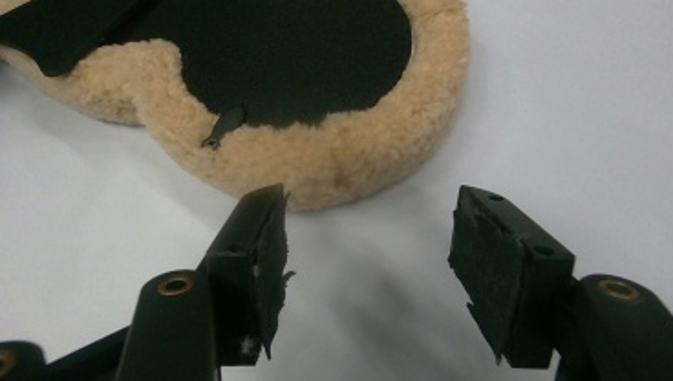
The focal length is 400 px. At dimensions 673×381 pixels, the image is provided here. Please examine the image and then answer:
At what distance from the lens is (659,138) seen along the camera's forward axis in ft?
0.498

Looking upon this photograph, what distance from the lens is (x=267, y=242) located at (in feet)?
0.261

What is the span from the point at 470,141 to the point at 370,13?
63 millimetres

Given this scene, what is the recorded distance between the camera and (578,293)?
6.6 centimetres

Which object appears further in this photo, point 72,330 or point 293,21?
point 293,21

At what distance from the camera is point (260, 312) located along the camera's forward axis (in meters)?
0.071

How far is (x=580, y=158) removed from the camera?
149 mm

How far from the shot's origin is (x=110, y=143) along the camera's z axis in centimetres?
16.6

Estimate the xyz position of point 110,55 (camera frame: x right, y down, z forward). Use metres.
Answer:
(-0.086, -0.051, 0.149)

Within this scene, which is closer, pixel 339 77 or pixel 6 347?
pixel 6 347

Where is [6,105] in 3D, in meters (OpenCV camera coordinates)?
(-0.154, -0.040, 0.182)

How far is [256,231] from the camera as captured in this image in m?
0.076

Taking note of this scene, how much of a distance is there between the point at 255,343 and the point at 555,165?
128 mm

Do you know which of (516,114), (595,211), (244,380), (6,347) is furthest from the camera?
(516,114)

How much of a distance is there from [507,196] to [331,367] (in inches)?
3.31

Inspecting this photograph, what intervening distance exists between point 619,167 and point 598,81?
0.142 ft

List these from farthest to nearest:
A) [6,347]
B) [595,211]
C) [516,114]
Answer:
[516,114], [595,211], [6,347]

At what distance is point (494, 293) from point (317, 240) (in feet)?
0.233

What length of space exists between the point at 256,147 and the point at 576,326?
94mm

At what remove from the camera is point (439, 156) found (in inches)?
6.02

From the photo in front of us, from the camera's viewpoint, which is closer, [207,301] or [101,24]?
[207,301]

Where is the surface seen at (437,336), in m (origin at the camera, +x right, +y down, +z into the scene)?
(0.031, 0.044, 0.120)

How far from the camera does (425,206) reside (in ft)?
0.469
